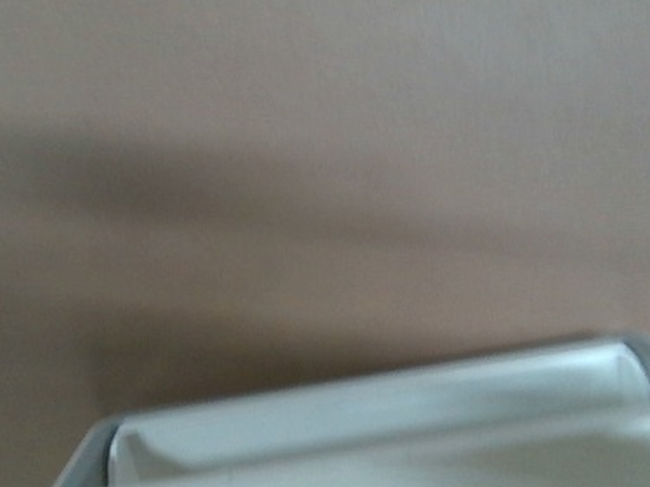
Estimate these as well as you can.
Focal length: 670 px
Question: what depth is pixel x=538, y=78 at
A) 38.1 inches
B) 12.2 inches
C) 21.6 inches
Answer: B) 12.2 inches

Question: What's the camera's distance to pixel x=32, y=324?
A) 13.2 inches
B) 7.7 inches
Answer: A) 13.2 inches

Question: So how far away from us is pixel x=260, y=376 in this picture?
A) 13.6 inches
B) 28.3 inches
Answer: A) 13.6 inches

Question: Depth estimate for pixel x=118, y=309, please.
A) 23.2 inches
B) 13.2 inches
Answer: B) 13.2 inches

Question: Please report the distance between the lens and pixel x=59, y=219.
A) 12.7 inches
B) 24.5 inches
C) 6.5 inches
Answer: A) 12.7 inches

